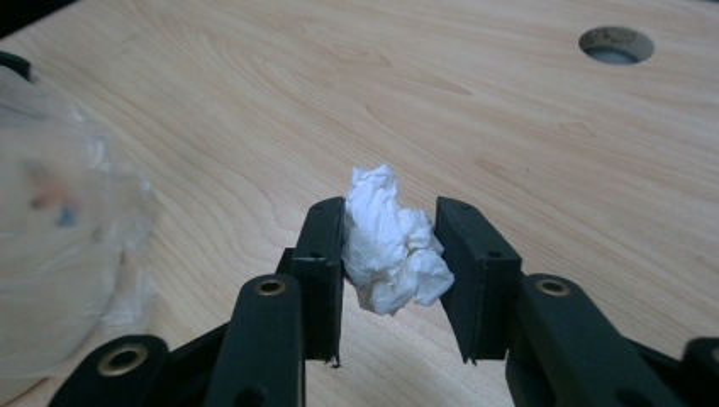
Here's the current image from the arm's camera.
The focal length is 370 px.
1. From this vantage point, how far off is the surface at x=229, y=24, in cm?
37.2 cm.
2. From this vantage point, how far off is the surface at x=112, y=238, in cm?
20.4 cm.
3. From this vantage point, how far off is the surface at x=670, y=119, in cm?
22.8 cm.
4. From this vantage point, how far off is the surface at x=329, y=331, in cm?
7.7 cm.
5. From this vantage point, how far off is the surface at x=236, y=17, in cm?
37.7 cm.
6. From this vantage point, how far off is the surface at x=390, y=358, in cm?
17.1 cm.
